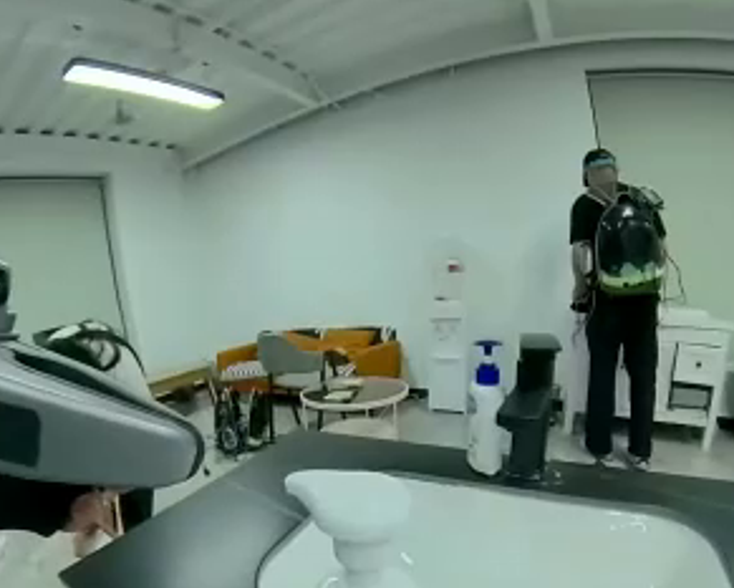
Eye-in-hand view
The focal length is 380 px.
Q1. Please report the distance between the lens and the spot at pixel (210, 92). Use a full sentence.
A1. The estimated depth of the spot at pixel (210, 92) from the camera is 269.2 centimeters.

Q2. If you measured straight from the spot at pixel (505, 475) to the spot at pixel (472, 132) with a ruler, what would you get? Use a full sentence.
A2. Taking depth into account, the spot at pixel (505, 475) and the spot at pixel (472, 132) are 315.3 centimeters apart.

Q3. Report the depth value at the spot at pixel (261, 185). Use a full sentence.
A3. From where the picture was taken, the spot at pixel (261, 185) is about 389.8 centimeters away.

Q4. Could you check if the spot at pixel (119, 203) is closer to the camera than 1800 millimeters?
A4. No

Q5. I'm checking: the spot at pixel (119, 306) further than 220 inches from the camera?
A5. No

